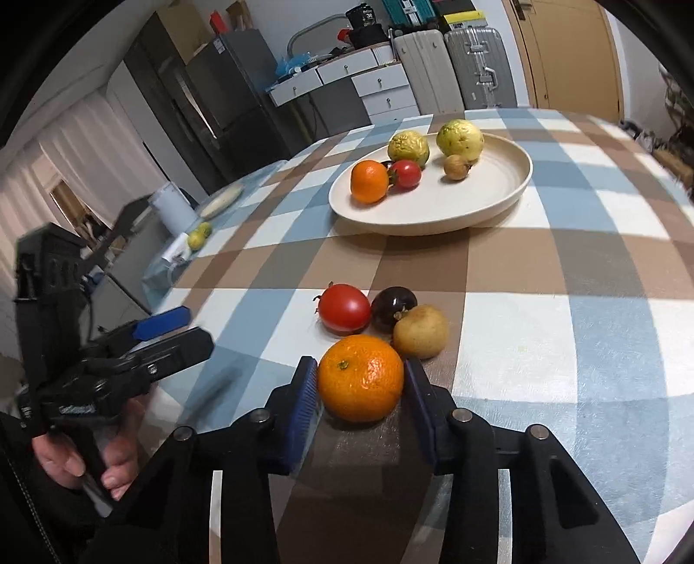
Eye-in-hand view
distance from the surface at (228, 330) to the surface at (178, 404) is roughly three inches
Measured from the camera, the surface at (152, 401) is eight inches away.
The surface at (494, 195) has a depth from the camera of eight inches.
